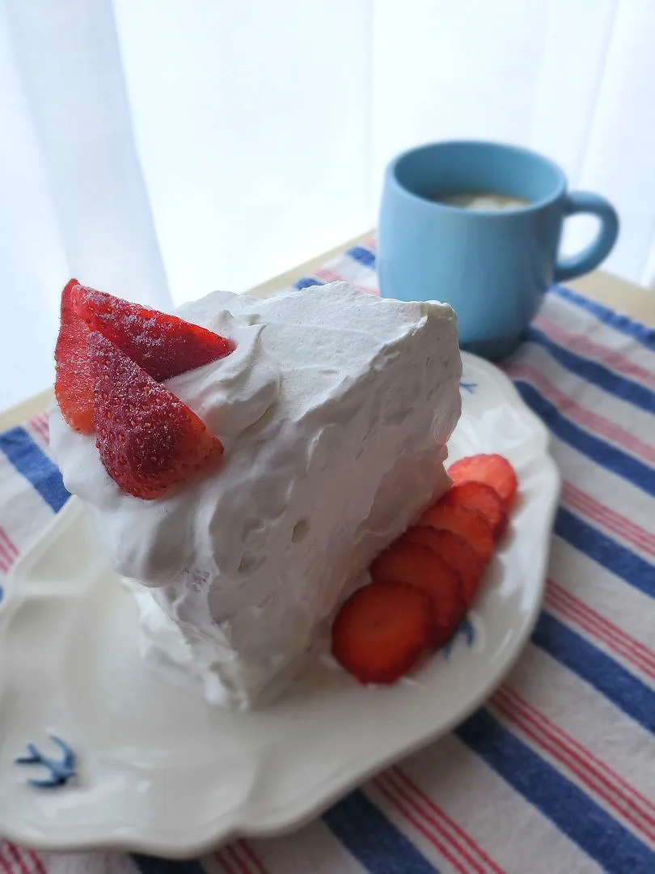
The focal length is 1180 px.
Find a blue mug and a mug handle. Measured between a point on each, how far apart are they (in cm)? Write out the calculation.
Blue mug: pixel (481, 239), depth ≈ 54.0 cm
Mug handle: pixel (600, 240), depth ≈ 59.1 cm
Offset across the image ≈ 6.6 cm
Depth offset = 59.1 - 54.0 = 5.1 cm
Straight-line distance = √(offset across the image² + depth offset²) = √(6.6² + 5.1²) = 8.3 cm
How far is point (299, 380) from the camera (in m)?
0.404
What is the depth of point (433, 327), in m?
0.432
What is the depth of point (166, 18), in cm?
57.8
